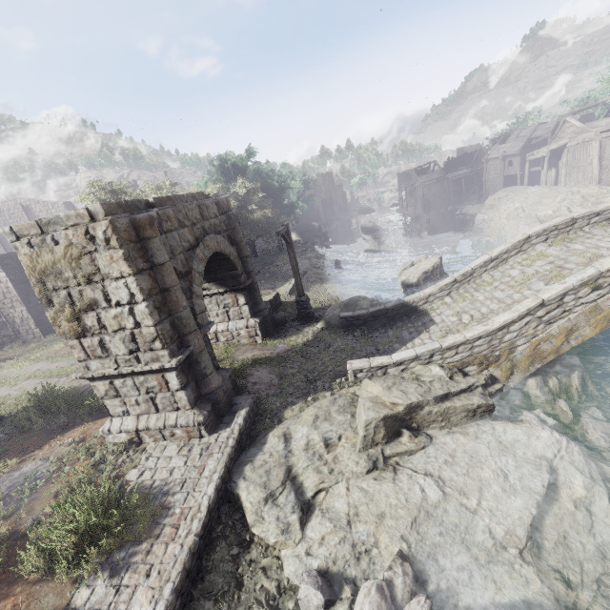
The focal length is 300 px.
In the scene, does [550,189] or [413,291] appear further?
[550,189]

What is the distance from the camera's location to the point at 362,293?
20969mm

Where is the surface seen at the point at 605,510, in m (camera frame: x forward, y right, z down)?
(6.36, 6.27, 4.29)

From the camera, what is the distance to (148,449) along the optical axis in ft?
26.7

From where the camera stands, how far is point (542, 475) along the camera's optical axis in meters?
6.61

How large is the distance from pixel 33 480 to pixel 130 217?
7014mm

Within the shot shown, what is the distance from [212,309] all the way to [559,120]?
55691 mm

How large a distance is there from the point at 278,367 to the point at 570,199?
2807 centimetres

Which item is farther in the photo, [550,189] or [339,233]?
[339,233]

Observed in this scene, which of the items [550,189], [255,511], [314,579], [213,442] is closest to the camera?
[314,579]

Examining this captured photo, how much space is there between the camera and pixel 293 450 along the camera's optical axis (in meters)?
7.59

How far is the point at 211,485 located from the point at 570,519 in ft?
24.4

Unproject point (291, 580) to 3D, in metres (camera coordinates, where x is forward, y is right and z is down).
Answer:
(5.37, -0.24, 4.86)

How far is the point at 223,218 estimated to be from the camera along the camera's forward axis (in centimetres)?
1181

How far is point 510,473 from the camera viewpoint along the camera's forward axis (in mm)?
6699

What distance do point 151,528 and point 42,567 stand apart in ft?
5.75

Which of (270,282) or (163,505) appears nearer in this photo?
(163,505)

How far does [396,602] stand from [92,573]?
5.18 m

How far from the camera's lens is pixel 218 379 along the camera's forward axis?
876cm

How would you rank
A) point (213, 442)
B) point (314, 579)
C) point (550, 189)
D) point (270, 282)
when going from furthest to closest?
point (550, 189) → point (270, 282) → point (213, 442) → point (314, 579)

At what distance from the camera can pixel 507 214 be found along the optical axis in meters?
33.9

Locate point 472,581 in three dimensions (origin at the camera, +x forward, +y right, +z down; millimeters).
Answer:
(5391, 2956, 4894)

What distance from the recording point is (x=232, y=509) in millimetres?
6492
